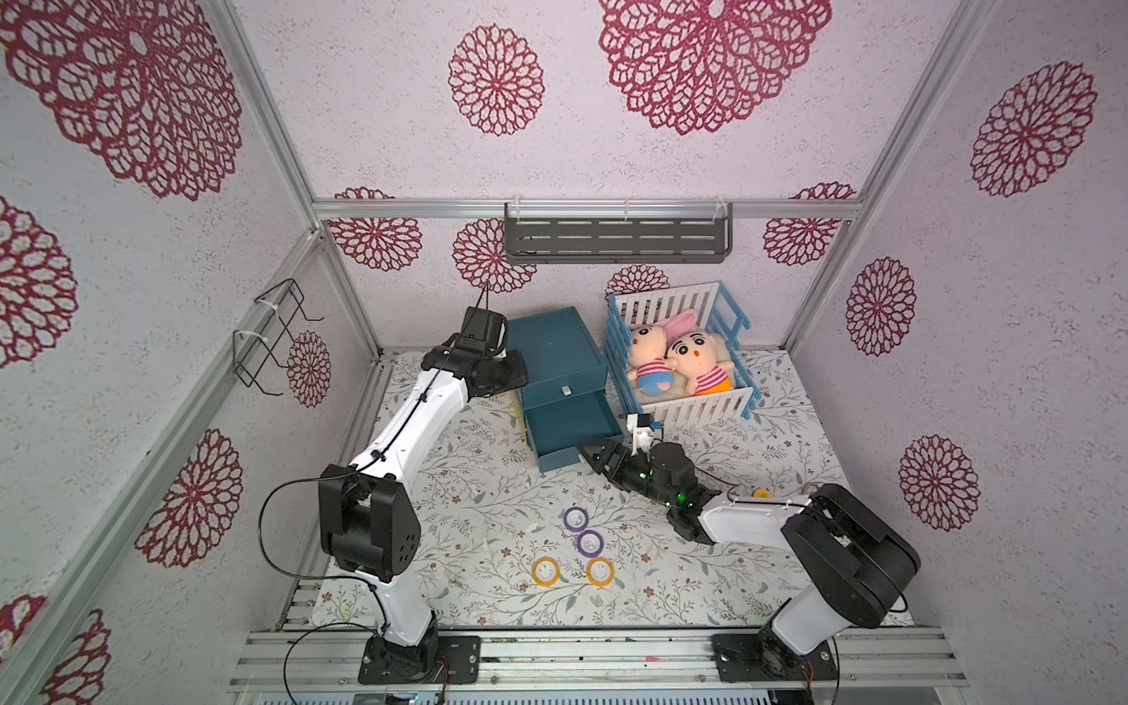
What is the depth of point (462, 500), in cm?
95.6
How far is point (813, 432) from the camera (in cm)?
107.5
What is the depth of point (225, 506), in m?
0.733
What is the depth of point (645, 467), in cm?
77.5
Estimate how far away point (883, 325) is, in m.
0.926
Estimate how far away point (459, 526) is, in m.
0.913
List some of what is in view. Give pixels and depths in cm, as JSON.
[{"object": "plush doll orange striped shirt", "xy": [694, 355], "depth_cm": 102.6}, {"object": "plush doll blue striped shirt", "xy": [656, 378], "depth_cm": 103.4}, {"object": "aluminium base rail", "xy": [658, 658], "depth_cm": 76.9}]
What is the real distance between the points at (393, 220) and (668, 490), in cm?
82.4
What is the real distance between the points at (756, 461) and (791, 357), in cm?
42.8
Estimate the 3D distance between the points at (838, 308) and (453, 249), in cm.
95.0
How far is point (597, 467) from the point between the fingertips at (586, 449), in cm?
9.5
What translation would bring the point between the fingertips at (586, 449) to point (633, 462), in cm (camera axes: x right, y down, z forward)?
8.0, 1.2, -8.1
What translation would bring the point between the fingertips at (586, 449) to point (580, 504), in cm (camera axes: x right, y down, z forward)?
-0.8, 12.9, 7.9
